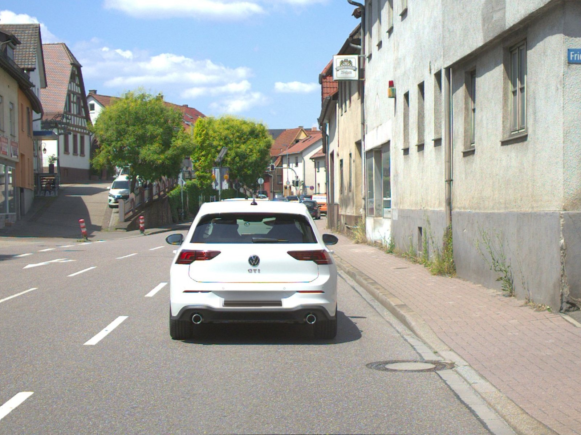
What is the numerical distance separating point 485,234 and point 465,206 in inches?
72.7

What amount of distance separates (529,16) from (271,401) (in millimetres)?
7204

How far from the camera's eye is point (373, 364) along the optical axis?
1123 cm

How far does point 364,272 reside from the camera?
2317cm

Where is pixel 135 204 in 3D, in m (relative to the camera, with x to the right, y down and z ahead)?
(-7.72, -0.66, 62.15)

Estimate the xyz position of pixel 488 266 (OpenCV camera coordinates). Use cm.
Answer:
(281, 70, 1765)

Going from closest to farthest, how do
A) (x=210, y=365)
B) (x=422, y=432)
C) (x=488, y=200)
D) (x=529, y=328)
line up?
(x=422, y=432) → (x=210, y=365) → (x=529, y=328) → (x=488, y=200)

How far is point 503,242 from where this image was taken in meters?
16.7

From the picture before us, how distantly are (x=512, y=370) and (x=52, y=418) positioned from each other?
4.08m

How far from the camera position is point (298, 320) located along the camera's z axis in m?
12.1

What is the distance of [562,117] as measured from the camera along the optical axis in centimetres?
1365

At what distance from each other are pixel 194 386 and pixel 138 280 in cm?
1245

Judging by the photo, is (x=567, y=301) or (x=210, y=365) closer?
(x=210, y=365)

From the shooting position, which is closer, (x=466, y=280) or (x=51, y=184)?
(x=466, y=280)

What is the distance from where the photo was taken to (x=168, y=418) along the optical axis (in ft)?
27.9

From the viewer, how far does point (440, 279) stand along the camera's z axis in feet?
65.5

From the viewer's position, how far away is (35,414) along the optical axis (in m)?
8.63

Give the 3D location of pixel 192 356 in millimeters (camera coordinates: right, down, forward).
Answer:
(-925, 1308, 11772)

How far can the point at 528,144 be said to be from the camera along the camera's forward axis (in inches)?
598

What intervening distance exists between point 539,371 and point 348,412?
2.19 m

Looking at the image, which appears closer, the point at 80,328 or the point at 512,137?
the point at 80,328

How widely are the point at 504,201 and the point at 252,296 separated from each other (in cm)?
569

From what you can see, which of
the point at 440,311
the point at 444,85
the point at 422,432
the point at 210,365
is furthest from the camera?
the point at 444,85
